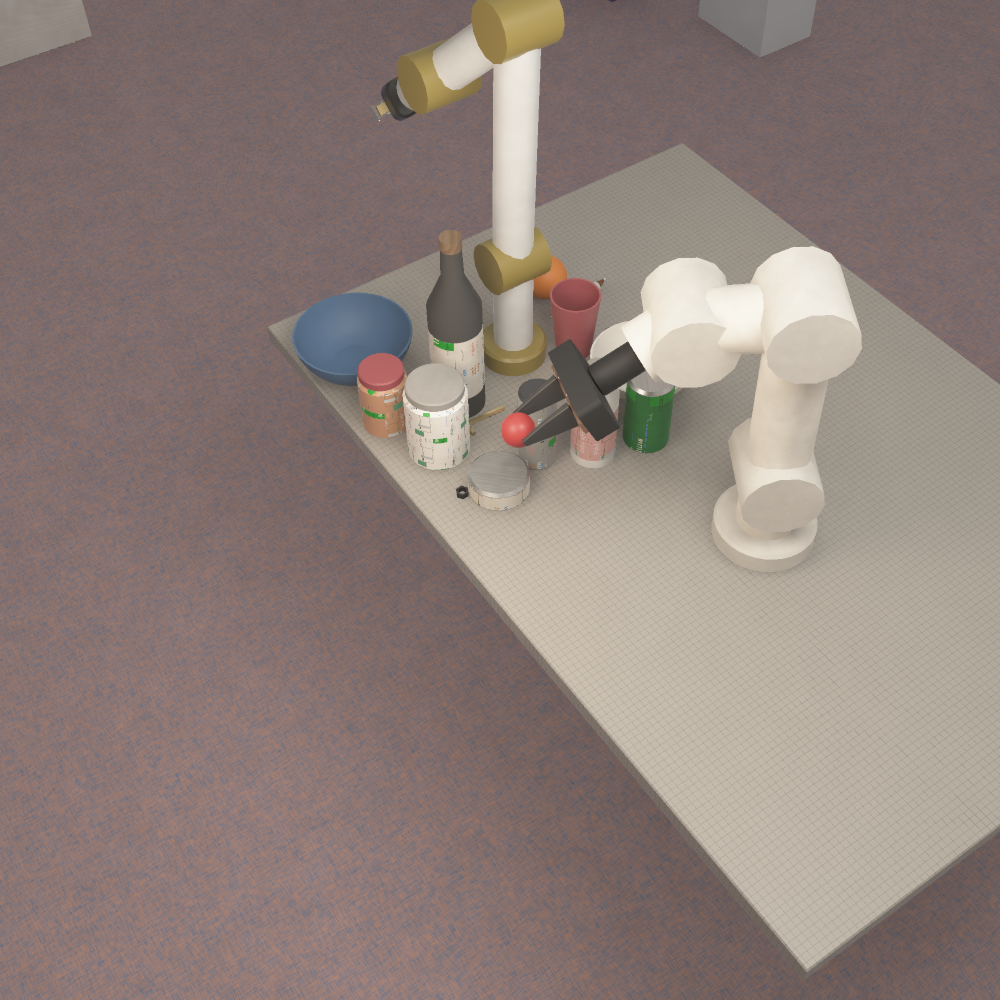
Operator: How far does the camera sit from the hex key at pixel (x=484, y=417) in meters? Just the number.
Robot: 1.90
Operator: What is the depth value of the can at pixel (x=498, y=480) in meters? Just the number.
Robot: 1.78
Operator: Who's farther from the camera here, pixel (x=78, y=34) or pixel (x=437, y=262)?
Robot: pixel (x=78, y=34)
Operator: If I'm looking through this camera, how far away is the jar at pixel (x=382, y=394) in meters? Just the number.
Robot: 1.81
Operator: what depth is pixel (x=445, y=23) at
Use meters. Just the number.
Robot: 3.87
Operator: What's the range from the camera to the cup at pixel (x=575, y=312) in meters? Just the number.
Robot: 1.89
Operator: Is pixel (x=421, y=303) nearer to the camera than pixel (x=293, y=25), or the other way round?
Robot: pixel (x=421, y=303)
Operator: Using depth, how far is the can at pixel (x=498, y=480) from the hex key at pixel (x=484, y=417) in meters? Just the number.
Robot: 0.15
